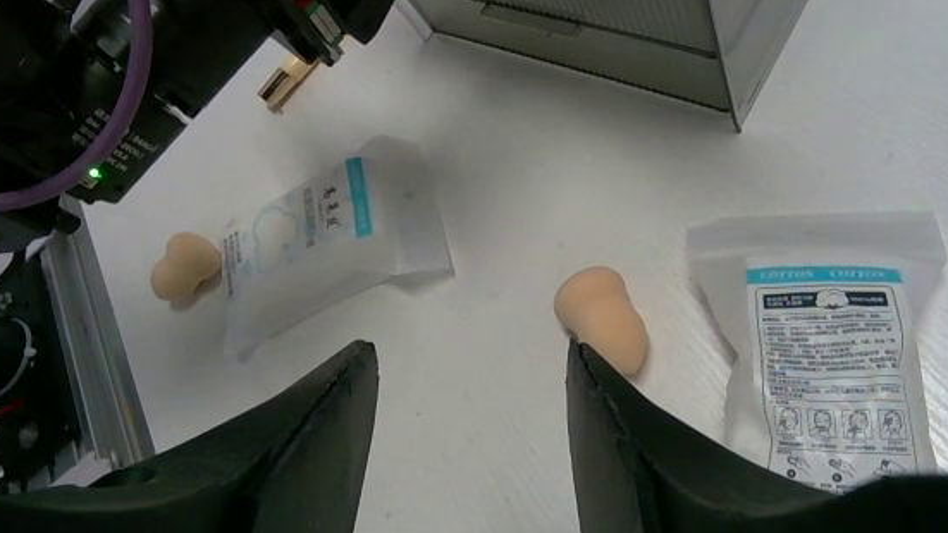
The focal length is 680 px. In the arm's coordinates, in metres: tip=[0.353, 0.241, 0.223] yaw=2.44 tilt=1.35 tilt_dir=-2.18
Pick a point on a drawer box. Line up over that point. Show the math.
Drawer box: at (661, 67)
Spot straight below the gripper: (658, 490)
Offset right in the image ≈ 0.031 m
Offset up in the image ≈ 0.215 m
Image right, in the arm's axes = (cos(yaw), sin(yaw)) = (cos(2.44), sin(2.44)) = (-0.764, 0.645)
Image up, in the arm's axes = (-sin(yaw), cos(yaw)) = (-0.645, -0.764)
Move = offset right · image right + offset up · image up = 0.031 · (-0.764, 0.645) + 0.215 · (-0.645, -0.764) = (-0.162, -0.144) m
Goal = tip + move = (0.353, 0.241) + (-0.162, -0.144) = (0.191, 0.097) m
Distance to move = √((-0.162)² + (-0.144)²) = 0.217 m
Lined up already (within 0.02 m)? 0.217 ≥ 0.02, so no
